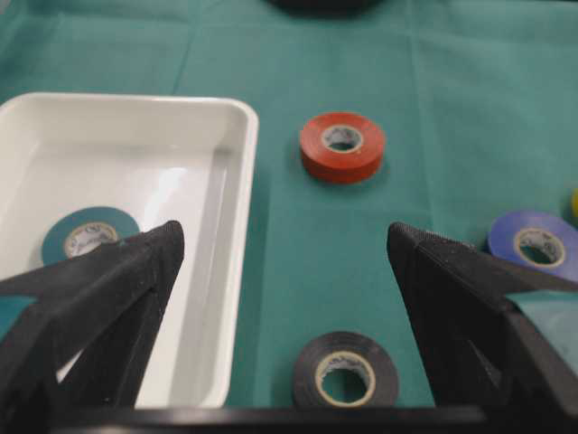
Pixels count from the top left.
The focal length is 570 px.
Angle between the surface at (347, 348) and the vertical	88°
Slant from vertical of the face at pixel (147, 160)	89°
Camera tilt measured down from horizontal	50°
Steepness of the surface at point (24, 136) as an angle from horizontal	76°
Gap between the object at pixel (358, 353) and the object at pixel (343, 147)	15 centimeters
